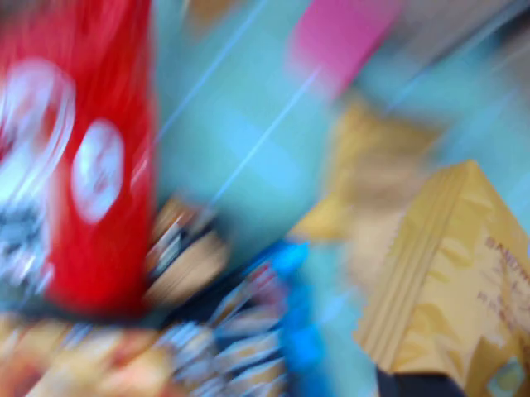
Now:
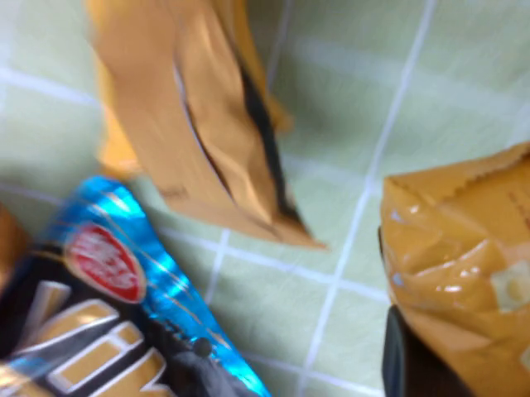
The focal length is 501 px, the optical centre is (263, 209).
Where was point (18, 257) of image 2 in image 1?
[217, 272]
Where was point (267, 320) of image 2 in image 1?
[337, 373]
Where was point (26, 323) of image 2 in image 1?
[216, 315]
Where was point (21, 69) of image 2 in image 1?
[253, 160]
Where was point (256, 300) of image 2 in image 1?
[334, 356]
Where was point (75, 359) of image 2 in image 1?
[237, 348]
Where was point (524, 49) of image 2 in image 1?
out of view
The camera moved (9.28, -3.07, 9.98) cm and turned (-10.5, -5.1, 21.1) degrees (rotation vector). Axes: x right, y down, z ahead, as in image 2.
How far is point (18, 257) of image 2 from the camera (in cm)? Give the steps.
In image 1: (217, 272)
Lens distortion: small
Without the rotation = (217, 272) rotated by (10.5, 5.1, -21.1) degrees = (270, 186)
Parallax in x = 270 - 18 = 252 px
Pixels from centre = 270 - 263 = 7 px
Depth = (focal length * move right - pixels from centre * move ahead) / parallax = (501 * 9.28 - 7 * 9.98) / 252 = (4649.28 - 69.86) / 252 = 4579.42 / 252 = 18.2 cm
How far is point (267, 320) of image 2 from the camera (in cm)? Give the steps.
In image 1: (337, 373)
Lens distortion: small
Without the rotation = (337, 373) rotated by (10.5, 5.1, -21.1) degrees = (416, 236)
Parallax in x = 416 - 267 = 149 px
Pixels from centre = 416 - 263 = 153 px
Depth = (focal length * move right - pixels from centre * move ahead) / parallax = (501 * 9.28 - 153 * 9.98) / 149 = (4649.28 - 1526.94) / 149 = 3122.34 / 149 = 21.0 cm
